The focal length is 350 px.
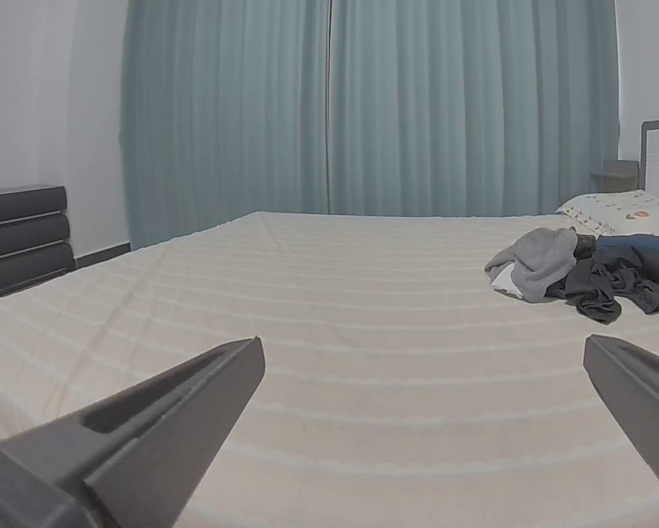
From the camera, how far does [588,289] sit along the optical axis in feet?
1.86

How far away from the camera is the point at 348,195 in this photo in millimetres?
1966

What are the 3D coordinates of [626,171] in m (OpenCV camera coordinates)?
(1.496, -0.401, 1.316)

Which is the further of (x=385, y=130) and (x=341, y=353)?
(x=385, y=130)

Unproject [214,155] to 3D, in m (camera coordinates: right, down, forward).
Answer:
(-0.745, -0.648, 2.148)

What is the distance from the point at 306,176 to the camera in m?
2.00

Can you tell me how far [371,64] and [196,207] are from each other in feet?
4.71

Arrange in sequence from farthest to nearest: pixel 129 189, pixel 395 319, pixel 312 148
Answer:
pixel 129 189 > pixel 312 148 > pixel 395 319

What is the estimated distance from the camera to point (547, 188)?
1.65 m

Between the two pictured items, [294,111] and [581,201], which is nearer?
[581,201]

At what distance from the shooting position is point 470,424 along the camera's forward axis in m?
0.39

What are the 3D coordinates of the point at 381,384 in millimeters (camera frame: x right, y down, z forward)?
(65, 167, 485)

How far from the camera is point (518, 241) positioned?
0.73 m

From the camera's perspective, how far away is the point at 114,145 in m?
2.36

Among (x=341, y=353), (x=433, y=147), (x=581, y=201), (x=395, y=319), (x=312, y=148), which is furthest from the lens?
(x=312, y=148)

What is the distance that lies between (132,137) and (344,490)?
8.826 ft

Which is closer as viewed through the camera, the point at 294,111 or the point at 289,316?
the point at 289,316

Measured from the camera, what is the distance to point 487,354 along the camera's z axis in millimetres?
512

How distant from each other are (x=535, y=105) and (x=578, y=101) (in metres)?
0.27

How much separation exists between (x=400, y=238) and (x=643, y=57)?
5.011 feet

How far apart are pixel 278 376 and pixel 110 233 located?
253.3cm

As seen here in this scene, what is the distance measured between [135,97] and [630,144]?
3197 millimetres

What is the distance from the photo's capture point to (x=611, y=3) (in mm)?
1163
